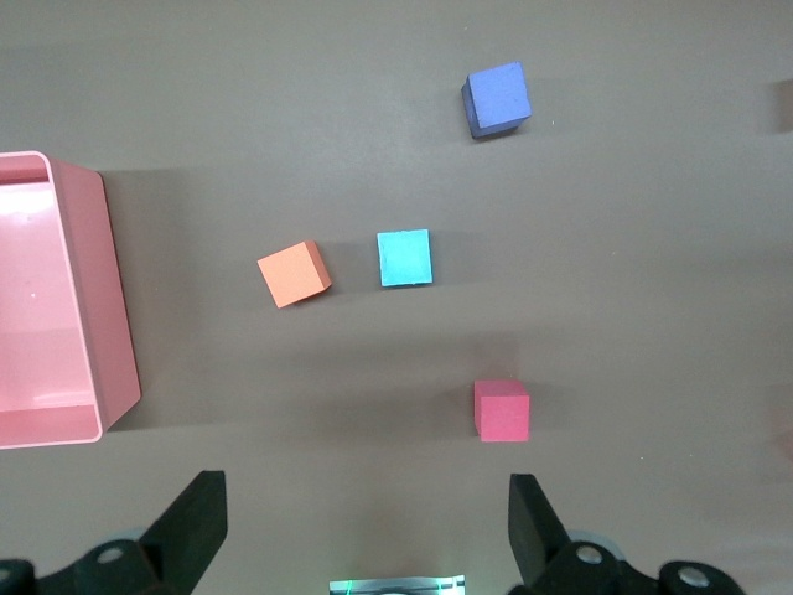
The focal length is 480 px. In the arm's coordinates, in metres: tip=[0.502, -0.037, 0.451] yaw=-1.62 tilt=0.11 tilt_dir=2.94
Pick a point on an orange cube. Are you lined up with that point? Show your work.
Orange cube: pixel (295, 273)
Where the gripper would land: (398, 282)
Gap right in the picture ≈ -0.116 m
Gap up in the picture ≈ 0.022 m
Picture right, in the arm's axes = (cos(yaw), sin(yaw)) = (cos(-1.62), sin(-1.62)) = (-0.049, -0.999)
Picture up, in the arm's axes = (-sin(yaw), cos(yaw)) = (0.999, -0.049)
Move = gap right × picture right + gap up × picture up = -0.116 × (-0.049, -0.999) + 0.022 × (0.999, -0.049) = (0.028, 0.115) m
Target = tip + move = (0.502, -0.037) + (0.028, 0.115) = (0.530, 0.078) m
Length of the move = √(0.028² + 0.115²) = 0.118 m
Lined up (within 0.02 m)? 0.118 ≥ 0.02, so no
